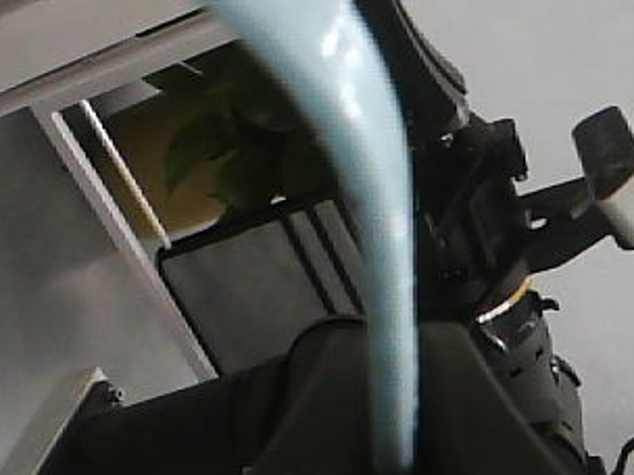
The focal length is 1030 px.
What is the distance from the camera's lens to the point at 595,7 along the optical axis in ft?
3.47

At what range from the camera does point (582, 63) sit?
1.08m

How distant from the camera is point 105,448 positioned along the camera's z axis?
1.771 ft

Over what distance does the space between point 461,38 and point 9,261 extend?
3.260 feet

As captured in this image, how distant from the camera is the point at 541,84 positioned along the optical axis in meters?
1.10

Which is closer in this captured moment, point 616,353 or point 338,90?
point 338,90

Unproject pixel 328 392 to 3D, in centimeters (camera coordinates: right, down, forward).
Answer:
(0.1, 1.5, 9.9)

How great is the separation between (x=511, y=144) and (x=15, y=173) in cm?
156.4

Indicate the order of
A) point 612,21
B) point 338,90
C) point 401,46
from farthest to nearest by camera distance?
point 612,21
point 401,46
point 338,90

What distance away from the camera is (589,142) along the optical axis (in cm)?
41.4

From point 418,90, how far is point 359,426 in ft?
1.03

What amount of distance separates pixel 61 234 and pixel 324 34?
6.292 ft

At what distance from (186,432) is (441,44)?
717 millimetres

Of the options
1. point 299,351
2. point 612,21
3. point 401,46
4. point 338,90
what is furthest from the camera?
point 612,21

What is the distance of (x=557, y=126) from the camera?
3.795 feet

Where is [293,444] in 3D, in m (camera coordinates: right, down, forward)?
(-0.002, 0.018, 0.090)

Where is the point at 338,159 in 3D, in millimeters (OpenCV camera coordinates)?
(2, -7, 86)

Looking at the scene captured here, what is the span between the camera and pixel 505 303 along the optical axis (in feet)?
1.38

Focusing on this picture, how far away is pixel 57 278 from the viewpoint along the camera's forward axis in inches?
75.27

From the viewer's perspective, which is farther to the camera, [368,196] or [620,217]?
[620,217]

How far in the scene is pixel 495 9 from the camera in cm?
108.5

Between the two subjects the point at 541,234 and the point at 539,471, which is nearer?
the point at 539,471

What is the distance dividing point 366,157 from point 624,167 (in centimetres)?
32.3
